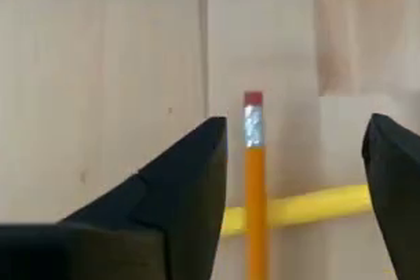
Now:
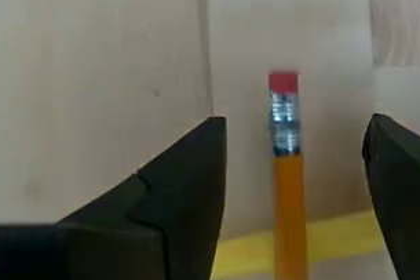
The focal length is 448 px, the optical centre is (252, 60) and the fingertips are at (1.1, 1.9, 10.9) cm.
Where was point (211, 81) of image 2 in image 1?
[208, 103]
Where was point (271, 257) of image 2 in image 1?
[243, 225]
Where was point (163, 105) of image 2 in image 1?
[174, 119]
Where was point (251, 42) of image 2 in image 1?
[235, 74]
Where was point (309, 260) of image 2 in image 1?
[269, 229]
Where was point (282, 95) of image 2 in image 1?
[252, 108]
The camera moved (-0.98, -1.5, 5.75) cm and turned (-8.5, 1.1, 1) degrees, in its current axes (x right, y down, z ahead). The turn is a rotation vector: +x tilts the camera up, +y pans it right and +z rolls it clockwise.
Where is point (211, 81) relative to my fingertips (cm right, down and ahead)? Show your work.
Same point in image 1: (208, 103)
Lens distortion: small
With the camera's turn undone = (208, 103) rotated by (8.5, -1.1, -1) degrees = (200, 37)
Disparity in y = 37 - 81 = -44 px
Pixels from centre = 37 - 60 = -23 px
Depth = (focal length · move down - pixels from centre · move ahead) / disparity = (448 · (-1.5) - (-23) · 5.75) / (-44) = (-672 - (-132.25)) / (-44) = -539.75 / (-44) = 12.3 cm
Right of the camera = (x - centre x) · depth / focal length = (211 - 252) · 12.3 / 448 = -1.1 cm
Down from the camera = (y - centre y) · depth / focal length = (81 - 60) · 12.3 / 448 = 0.6 cm
From the fingertips = (right, down, depth) - fingertips = (-1.1, 0.6, 12.3) - (1.1, 1.9, 10.9) = (-2.2, -1.3, 1.4) cm
If I closed now, would that point be between the fingertips? no
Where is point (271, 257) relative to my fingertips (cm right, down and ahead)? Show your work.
Same point in image 1: (243, 225)
Lens distortion: small
With the camera's turn undone = (243, 225) rotated by (8.5, -1.1, -1) degrees = (237, 153)
Disparity in y = 153 - 257 = -104 px
Pixels from centre = 153 - 60 = 93 px
Depth = (focal length · move down - pixels from centre · move ahead) / disparity = (448 · (-1.5) - 93 · 5.75) / (-104) = (-672 - 534.75) / (-104) = -1206.75 / (-104) = 11.6 cm
Right of the camera = (x - centre x) · depth / focal length = (271 - 252) · 11.6 / 448 = 0.5 cm
Down from the camera = (y - centre y) · depth / focal length = (257 - 60) · 11.6 / 448 = 5.1 cm
From the fingertips = (right, down, depth) - fingertips = (0.5, 5.1, 11.6) - (1.1, 1.9, 10.9) = (-0.6, 3.2, 0.7) cm
If I closed now, would that point be between the fingertips? no
